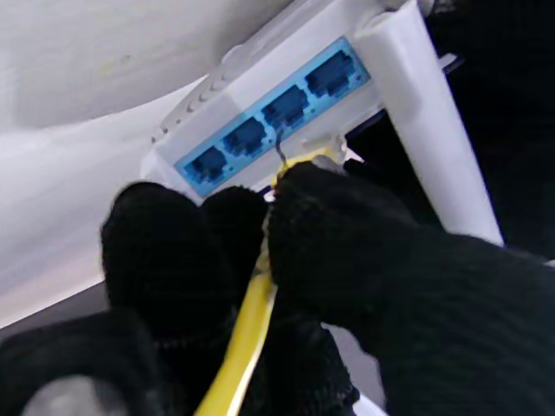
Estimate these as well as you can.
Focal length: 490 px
depth at the white router at (x=312, y=41) (mm): 134
the spot at (x=135, y=133) z-depth (mm): 260
farther from viewpoint the spot at (x=513, y=173) vs the spot at (x=100, y=14): spot at (x=100, y=14)
distance camera to the spot at (x=76, y=184) (mm): 271
